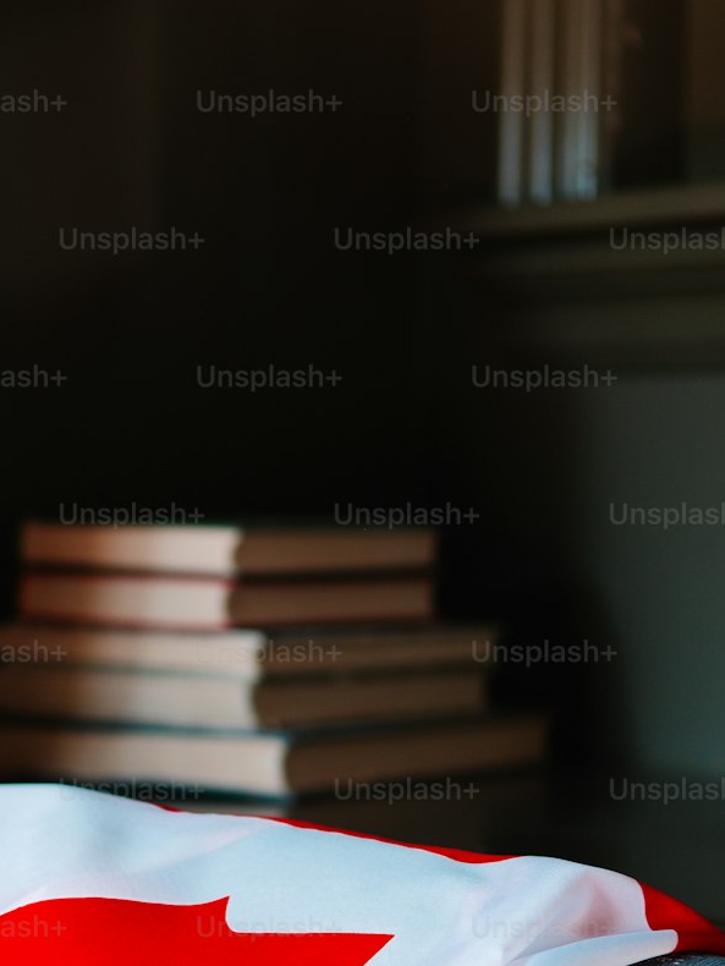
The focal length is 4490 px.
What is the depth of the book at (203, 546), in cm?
241.0
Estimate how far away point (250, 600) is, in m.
2.412
